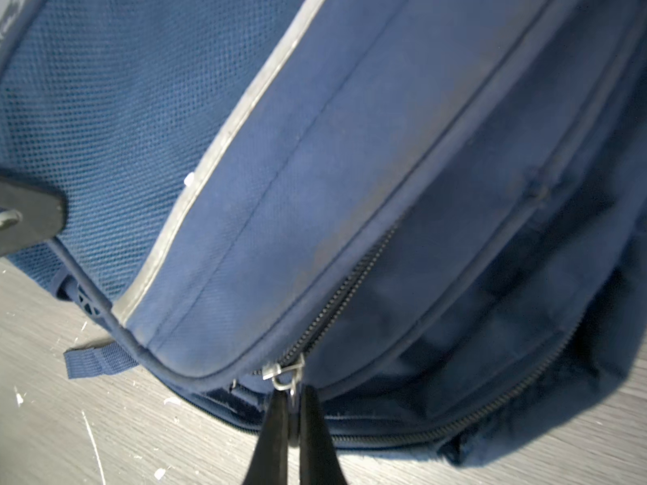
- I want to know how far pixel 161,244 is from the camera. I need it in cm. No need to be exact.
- 9 cm
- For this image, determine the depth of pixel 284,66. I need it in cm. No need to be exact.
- 8 cm
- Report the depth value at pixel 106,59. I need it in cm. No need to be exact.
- 9 cm
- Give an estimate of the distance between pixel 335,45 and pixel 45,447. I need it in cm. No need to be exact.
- 42 cm
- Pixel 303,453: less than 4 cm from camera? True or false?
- false
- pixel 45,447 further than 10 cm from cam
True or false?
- true
